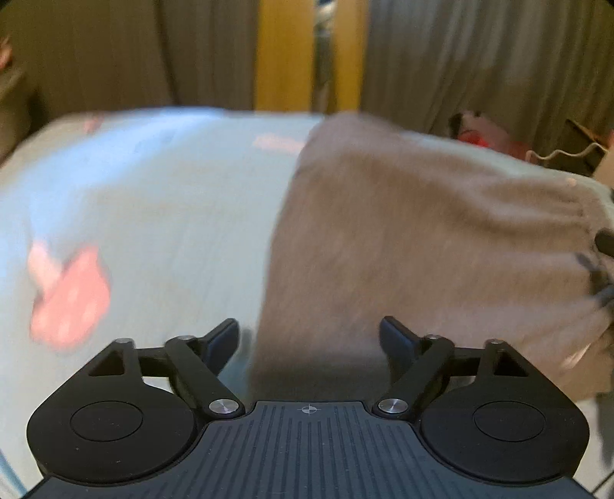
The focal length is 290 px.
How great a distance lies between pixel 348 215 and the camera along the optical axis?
206 mm

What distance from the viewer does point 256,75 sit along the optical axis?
0.912m

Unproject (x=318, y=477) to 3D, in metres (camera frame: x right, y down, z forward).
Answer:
(0.002, 0.041, 0.041)

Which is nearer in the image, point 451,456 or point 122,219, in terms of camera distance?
point 451,456

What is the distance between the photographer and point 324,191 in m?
0.214

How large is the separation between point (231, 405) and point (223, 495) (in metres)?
0.027

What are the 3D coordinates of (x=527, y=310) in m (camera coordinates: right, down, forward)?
(0.173, 0.044, 0.177)

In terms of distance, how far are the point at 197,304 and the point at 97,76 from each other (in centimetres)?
123.9

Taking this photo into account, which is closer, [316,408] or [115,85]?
[316,408]

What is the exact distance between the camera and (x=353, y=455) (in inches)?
1.85

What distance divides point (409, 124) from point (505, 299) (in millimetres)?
1052

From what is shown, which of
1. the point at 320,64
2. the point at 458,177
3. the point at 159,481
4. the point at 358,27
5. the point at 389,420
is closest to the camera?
the point at 159,481

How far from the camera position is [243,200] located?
0.287m

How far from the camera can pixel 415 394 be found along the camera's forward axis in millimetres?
66

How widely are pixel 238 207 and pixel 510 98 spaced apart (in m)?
1.262

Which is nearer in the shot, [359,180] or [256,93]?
[359,180]

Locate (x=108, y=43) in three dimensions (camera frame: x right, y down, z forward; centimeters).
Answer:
(-76.9, -81.7, 68.7)

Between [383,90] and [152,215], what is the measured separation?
1.025 m

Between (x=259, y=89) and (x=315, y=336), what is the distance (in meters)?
1.058

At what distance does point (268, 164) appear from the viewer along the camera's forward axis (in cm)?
32.9

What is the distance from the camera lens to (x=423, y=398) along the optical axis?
67 mm

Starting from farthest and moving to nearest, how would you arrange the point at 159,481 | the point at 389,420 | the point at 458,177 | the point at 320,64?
the point at 320,64 > the point at 458,177 > the point at 389,420 > the point at 159,481

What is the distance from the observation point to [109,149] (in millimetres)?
363
